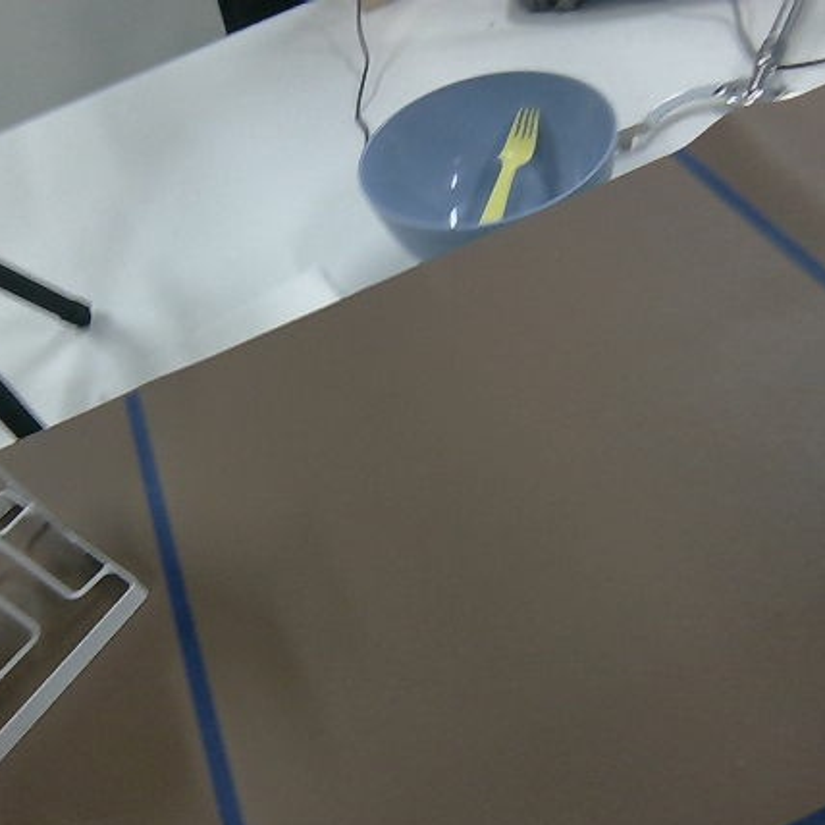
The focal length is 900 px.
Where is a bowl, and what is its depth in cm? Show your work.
Position in the image: (428, 164)
Opposite edges: (371, 203), (603, 98)
Size in pixels = √((603 - 371)² + (203 - 98)²) = 255 px
Real size ≈ 18.9 cm
Depth = focal length · real size / size in pixels = 900 · 18.9 / 255 = 66.7 cm
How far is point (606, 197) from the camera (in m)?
0.580
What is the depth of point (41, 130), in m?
1.053
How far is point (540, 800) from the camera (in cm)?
37.1
